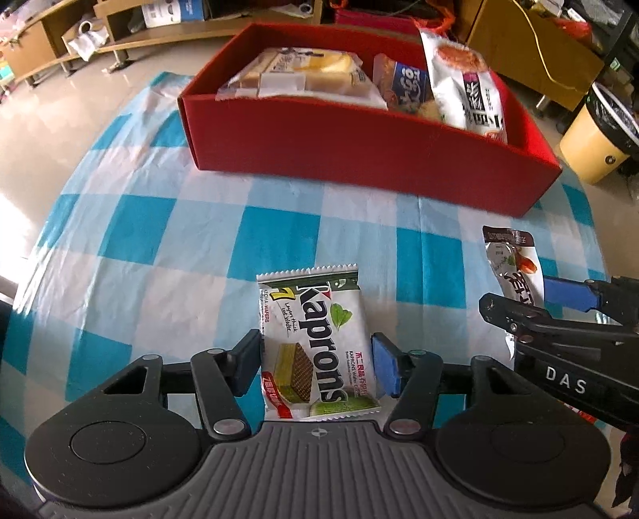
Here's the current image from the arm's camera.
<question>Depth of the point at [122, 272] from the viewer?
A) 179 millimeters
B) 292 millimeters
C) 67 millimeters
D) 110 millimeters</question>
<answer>A</answer>
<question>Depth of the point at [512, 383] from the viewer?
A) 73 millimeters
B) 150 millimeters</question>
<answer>A</answer>
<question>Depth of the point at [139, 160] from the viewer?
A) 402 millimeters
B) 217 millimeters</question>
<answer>B</answer>
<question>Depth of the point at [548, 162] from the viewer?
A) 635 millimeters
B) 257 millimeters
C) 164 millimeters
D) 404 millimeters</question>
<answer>C</answer>
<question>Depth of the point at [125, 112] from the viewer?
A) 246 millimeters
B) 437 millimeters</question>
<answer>A</answer>
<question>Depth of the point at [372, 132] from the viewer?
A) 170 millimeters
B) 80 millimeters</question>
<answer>A</answer>
